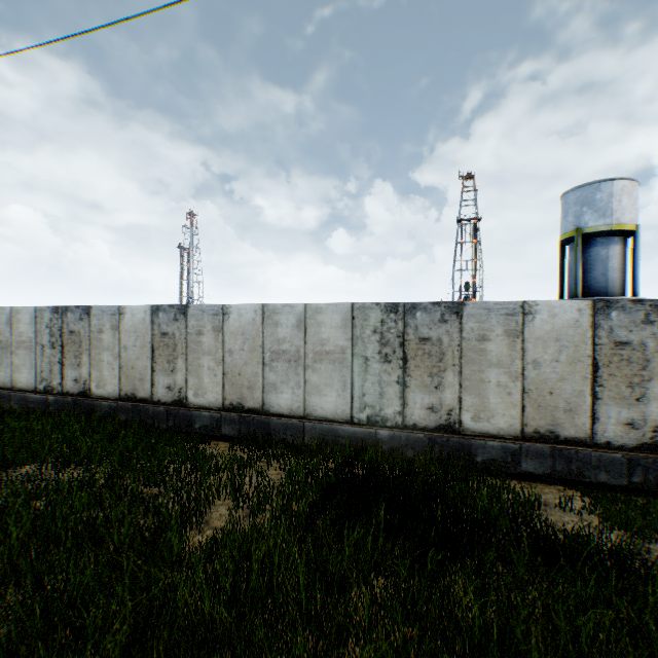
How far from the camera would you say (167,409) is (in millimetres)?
9602

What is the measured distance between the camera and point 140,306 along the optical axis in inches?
390

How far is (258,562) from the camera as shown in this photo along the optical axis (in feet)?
13.1

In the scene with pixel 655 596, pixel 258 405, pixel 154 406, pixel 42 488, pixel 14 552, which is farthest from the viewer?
pixel 154 406

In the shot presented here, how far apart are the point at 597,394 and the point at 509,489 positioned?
280cm

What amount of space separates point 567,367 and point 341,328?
4803mm

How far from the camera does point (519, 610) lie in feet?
11.6

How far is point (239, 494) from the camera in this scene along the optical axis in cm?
600

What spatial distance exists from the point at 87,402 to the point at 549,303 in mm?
13117

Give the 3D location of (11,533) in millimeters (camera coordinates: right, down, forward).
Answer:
(-4704, 3026, 4879)

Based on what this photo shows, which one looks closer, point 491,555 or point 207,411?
point 491,555

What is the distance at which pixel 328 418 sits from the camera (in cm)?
820

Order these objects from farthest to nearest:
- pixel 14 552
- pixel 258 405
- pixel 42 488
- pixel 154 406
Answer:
pixel 154 406, pixel 258 405, pixel 42 488, pixel 14 552

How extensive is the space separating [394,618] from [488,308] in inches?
227

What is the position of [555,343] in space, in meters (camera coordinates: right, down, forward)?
(4.65, 0.31, 6.75)

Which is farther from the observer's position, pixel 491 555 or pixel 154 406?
pixel 154 406

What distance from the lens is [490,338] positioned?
7105 mm

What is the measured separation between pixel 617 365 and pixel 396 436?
463 cm

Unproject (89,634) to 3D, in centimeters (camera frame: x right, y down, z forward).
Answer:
(-219, 280, 302)

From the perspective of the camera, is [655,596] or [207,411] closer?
[655,596]

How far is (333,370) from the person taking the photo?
8.15 metres

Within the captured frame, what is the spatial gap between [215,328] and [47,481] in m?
4.64

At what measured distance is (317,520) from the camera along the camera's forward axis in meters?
5.48
